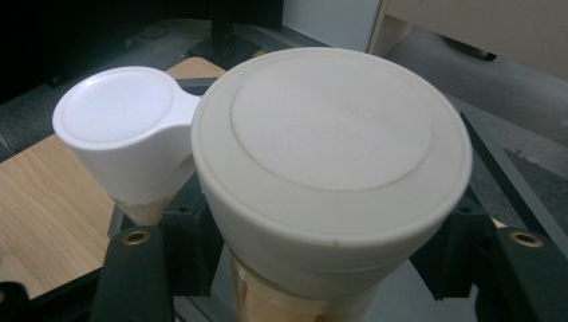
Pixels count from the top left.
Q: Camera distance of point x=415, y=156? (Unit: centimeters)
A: 5.6cm.
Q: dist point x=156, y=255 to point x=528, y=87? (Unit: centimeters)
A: 208.2cm.
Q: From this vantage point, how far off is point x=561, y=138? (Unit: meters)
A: 1.344m.
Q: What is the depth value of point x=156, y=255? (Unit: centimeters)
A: 5.9cm.
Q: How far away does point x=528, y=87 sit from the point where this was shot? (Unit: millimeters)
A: 1577mm.
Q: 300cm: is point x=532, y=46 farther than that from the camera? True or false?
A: False.
